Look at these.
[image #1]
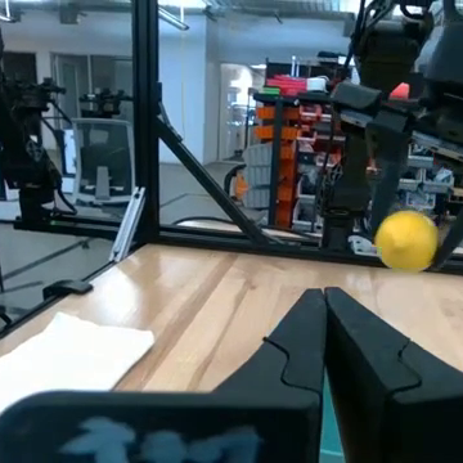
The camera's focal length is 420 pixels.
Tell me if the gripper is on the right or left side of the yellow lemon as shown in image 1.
left

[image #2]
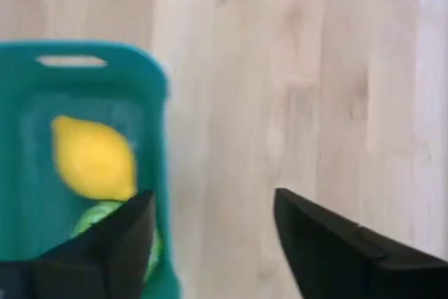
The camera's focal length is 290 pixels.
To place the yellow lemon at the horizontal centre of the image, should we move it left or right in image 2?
right

